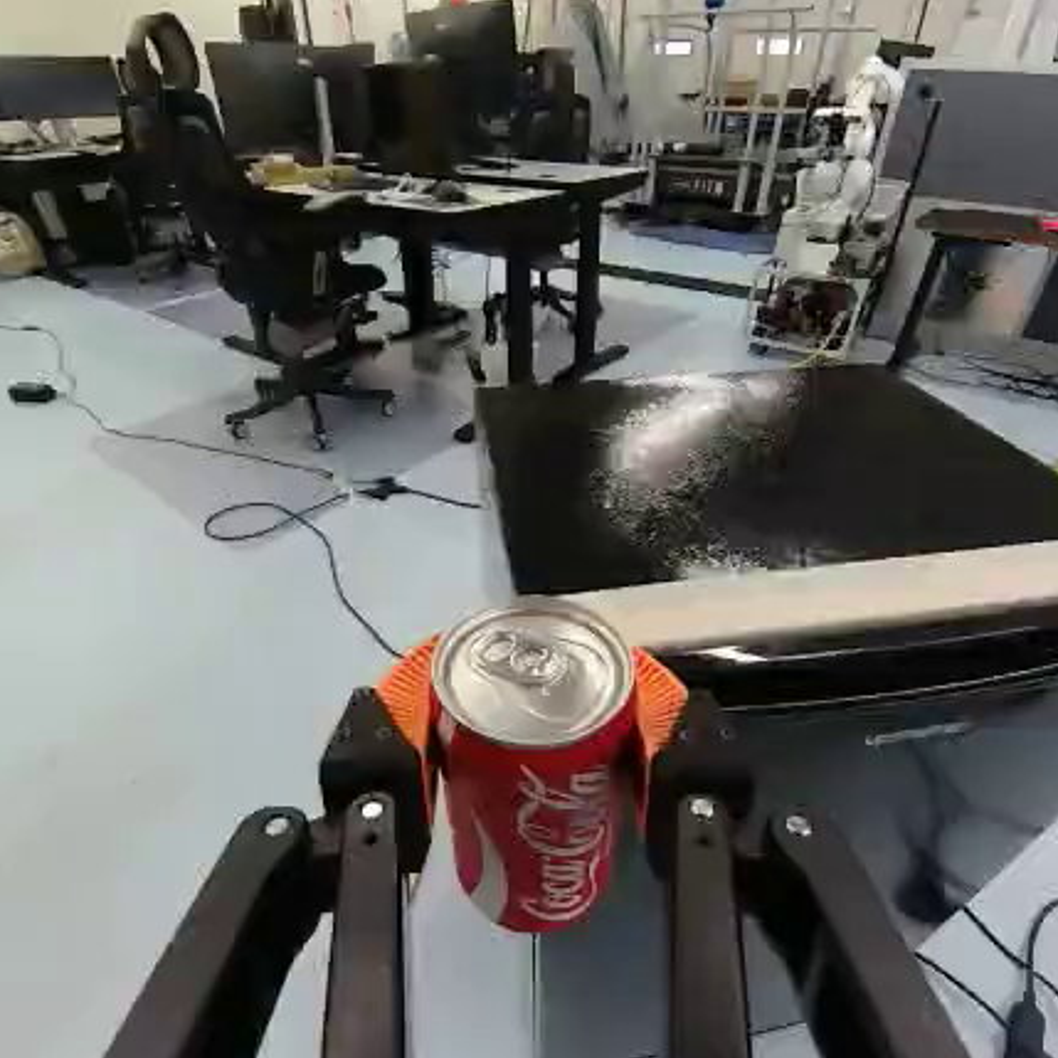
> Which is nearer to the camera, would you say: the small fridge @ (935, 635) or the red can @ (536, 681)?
red can
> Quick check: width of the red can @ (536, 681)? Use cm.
4.5
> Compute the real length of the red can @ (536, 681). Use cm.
11.1
